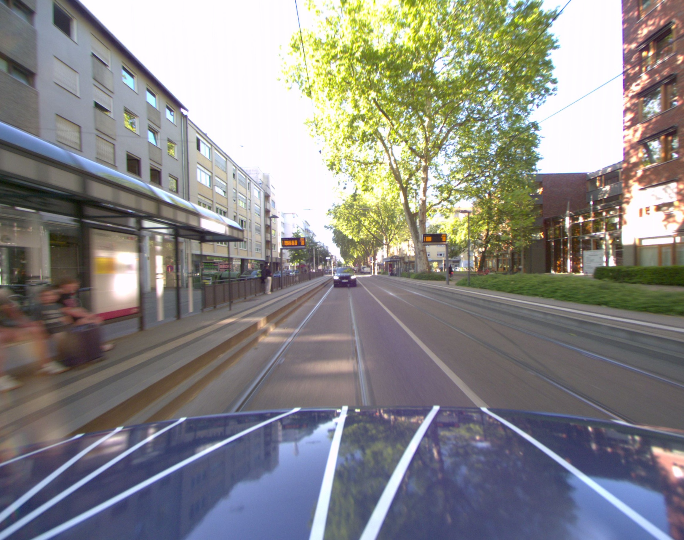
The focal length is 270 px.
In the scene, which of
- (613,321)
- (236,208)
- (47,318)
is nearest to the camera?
(47,318)

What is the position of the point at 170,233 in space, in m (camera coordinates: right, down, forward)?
(-3.69, -0.77, 5.85)

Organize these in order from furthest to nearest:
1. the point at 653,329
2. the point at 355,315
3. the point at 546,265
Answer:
the point at 546,265 > the point at 355,315 > the point at 653,329

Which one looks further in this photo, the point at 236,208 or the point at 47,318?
the point at 236,208

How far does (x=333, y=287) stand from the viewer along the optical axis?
2325 centimetres

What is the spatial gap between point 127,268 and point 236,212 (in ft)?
98.6

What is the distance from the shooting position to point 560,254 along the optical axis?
35.8m

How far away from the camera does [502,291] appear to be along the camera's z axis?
12.6 m

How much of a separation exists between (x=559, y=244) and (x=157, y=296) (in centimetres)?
4471

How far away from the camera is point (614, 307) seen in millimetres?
7280

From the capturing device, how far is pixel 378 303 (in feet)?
40.8

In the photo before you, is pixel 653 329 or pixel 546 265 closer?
pixel 653 329

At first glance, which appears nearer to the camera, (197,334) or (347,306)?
(197,334)

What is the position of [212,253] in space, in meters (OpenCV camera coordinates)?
(-12.92, -1.68, 27.07)

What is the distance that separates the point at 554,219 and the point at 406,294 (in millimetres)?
31049

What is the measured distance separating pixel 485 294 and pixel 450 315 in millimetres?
4567

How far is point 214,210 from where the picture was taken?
2778 cm

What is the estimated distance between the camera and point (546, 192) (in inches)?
1408

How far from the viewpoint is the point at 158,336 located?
6050mm

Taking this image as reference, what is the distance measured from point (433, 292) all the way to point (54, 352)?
1477 cm

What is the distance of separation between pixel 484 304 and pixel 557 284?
10.5ft

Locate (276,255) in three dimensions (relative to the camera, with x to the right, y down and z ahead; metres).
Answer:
(-12.46, -2.68, 51.30)

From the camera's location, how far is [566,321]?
20.3 feet
